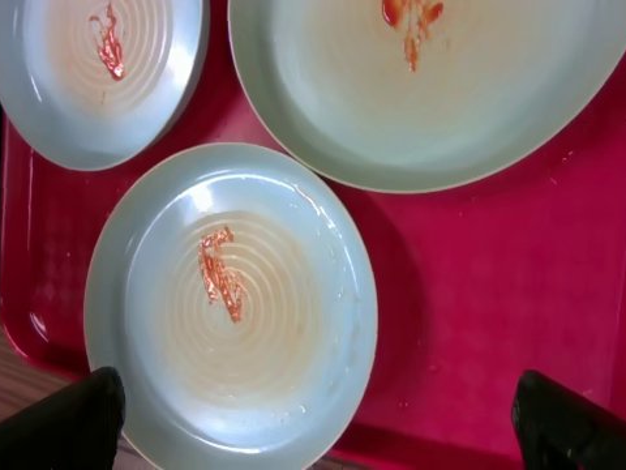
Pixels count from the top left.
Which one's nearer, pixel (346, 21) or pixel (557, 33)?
Pixel (557, 33)

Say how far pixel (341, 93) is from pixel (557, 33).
4.0 inches

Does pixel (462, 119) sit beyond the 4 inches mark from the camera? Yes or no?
Yes

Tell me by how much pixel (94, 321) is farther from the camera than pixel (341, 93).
1.9 inches

